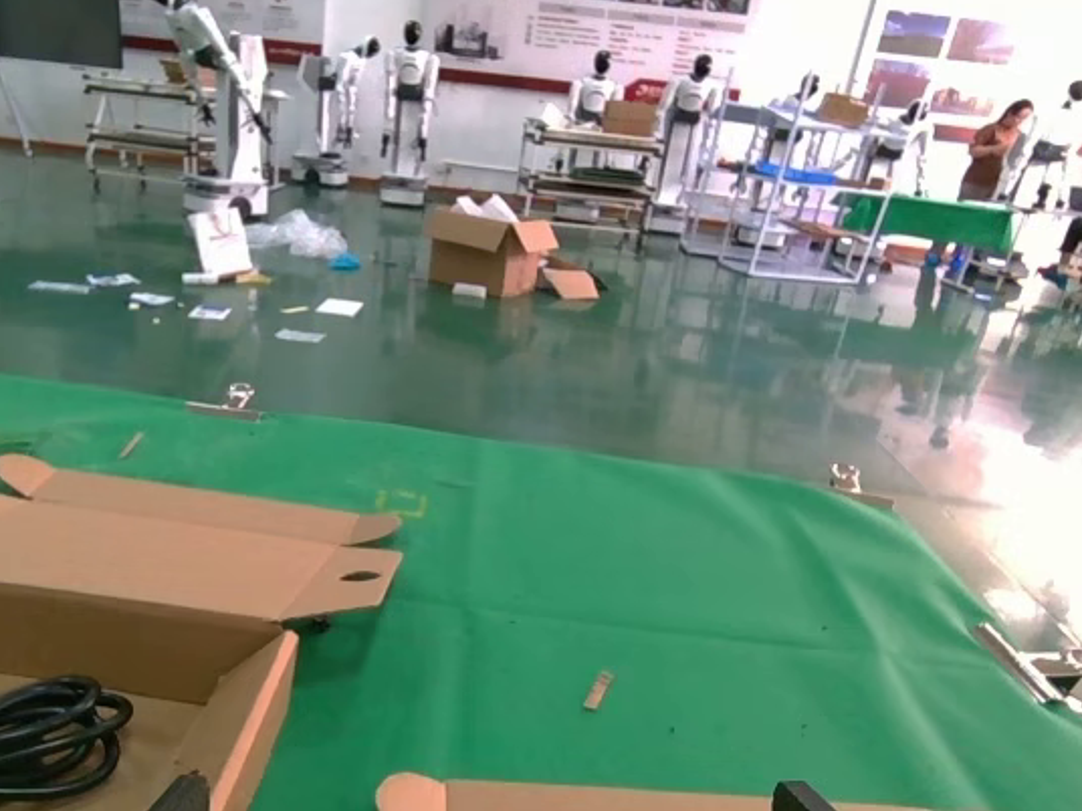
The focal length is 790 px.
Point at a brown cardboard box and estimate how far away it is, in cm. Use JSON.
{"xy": [495, 255], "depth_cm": 406.9}
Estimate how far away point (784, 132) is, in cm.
508.1
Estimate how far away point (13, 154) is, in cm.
630.7
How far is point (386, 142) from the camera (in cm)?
591.4
